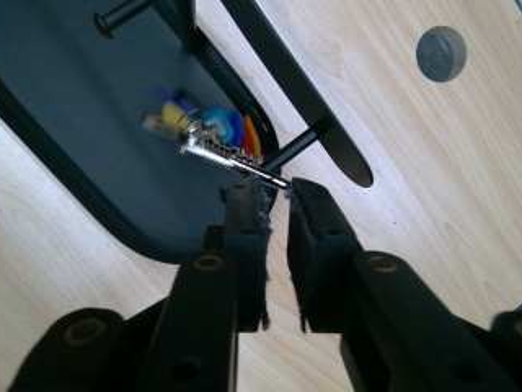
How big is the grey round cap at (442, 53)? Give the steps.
Actual span ≈ 5.1 cm
Endpoints: (442, 26), (442, 82)
Span in pixels = 82 - 26 = 56 px
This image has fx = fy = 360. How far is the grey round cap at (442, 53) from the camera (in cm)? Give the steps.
Depth = focal length × actual span / span in pixels = 360 × 5.1 / 56 = 32.8 cm
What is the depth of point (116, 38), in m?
0.289
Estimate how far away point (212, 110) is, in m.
0.304
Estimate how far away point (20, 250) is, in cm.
30.0
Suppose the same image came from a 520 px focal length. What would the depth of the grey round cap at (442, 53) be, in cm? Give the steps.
Depth = focal length × actual span / span in pixels = 520 × 5.1 / 56 = 47.4 cm
